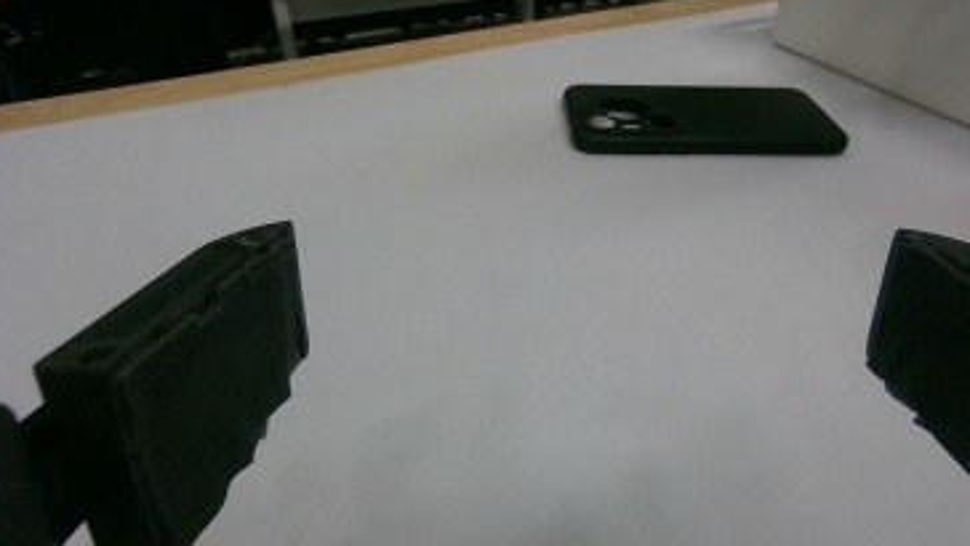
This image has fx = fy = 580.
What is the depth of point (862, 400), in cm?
19.9
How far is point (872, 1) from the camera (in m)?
0.397
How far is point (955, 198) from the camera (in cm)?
30.5
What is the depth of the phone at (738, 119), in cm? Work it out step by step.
True size ~ 16.3 cm
Edges: (568, 119), (832, 119)
Apparent size = 832 - 568 = 264 px
Depth = focal length * true size / apparent size = 580 * 16.3 / 264 = 35.8 cm
